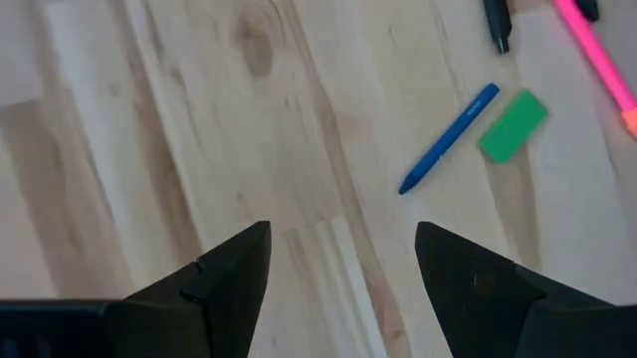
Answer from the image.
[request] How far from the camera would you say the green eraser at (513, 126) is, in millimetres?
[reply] roughly 201 millimetres
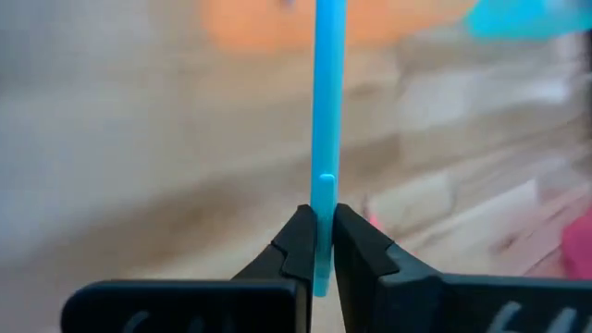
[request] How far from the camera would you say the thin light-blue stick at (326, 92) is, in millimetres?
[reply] roughly 91 millimetres
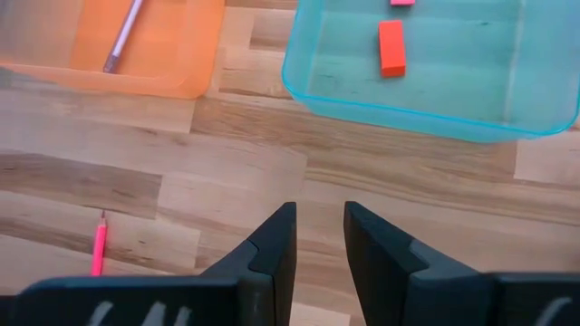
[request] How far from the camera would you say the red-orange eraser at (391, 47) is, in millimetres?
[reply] roughly 256 millimetres
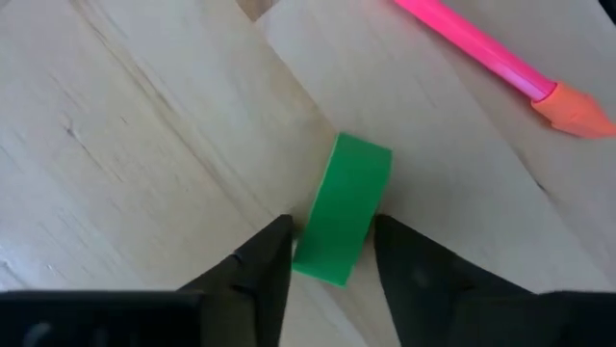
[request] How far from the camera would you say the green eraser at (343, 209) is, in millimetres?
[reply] roughly 85 millimetres
